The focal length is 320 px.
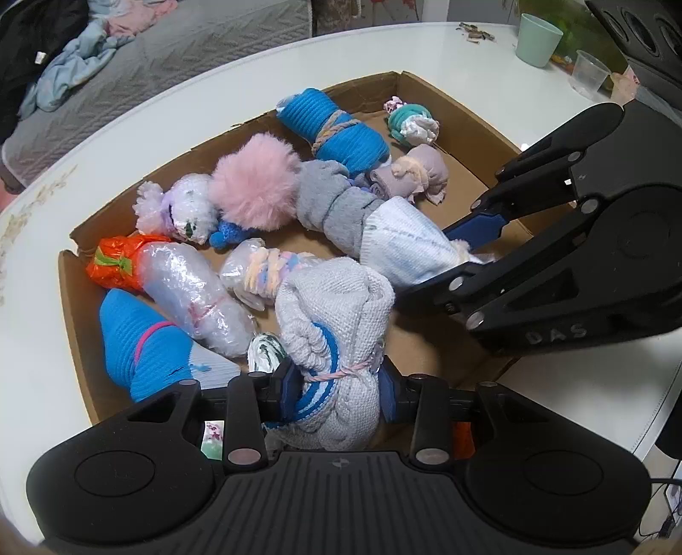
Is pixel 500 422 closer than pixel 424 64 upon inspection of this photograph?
Yes

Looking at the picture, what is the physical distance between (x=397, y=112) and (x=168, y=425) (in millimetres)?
251

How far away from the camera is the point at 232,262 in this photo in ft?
0.543

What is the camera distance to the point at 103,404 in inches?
5.01

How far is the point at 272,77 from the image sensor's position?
305mm

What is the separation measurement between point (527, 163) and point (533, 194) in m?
0.017

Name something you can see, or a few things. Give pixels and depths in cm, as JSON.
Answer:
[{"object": "cardboard box", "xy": [426, 92], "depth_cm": 21.8}]

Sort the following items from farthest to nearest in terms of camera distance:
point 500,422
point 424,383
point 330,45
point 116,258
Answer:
point 330,45 > point 116,258 > point 424,383 > point 500,422

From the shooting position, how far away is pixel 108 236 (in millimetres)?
189

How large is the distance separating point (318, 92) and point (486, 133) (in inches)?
4.93

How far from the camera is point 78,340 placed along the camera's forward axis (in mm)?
136

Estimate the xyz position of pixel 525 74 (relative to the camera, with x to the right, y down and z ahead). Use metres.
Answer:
(0.274, -0.314, 0.329)

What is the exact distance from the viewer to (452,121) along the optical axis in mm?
215

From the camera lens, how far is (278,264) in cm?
16.1

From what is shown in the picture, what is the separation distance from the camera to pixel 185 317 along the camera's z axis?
0.153 meters

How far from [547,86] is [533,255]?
17.35 inches

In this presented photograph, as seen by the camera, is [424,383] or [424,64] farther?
[424,64]

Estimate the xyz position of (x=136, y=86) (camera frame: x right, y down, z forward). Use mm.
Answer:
(-608, -601, 659)
